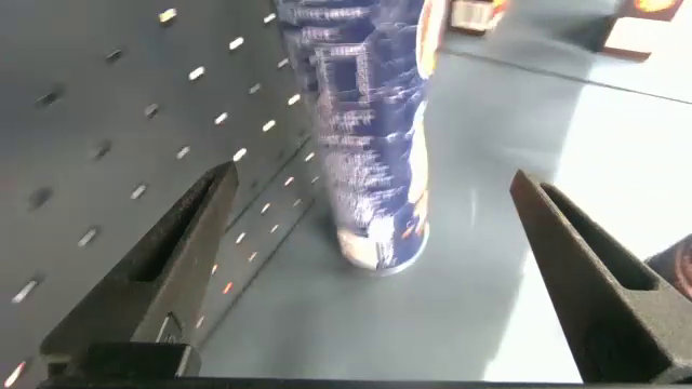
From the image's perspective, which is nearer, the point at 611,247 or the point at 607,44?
the point at 611,247

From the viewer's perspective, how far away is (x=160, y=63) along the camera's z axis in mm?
138

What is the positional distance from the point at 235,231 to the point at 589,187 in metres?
0.260

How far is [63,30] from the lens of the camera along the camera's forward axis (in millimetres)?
110

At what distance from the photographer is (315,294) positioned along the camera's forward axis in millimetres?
233

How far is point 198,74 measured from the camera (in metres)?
0.153

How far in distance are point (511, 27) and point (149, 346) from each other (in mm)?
510

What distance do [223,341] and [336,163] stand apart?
0.134m

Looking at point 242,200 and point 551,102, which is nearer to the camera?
point 242,200

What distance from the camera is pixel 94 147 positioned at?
0.418ft

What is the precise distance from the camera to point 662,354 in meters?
0.065

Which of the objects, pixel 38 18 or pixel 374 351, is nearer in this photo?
pixel 38 18

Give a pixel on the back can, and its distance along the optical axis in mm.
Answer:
(368, 129), 160 mm

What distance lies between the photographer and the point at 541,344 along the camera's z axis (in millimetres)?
203

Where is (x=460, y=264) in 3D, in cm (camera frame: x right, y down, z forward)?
(7.6, 4.3, 23.9)

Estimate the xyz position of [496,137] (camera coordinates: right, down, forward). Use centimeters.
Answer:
(13.4, -5.5, 31.9)

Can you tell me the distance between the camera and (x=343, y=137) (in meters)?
0.165

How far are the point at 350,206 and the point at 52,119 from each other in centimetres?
13.2
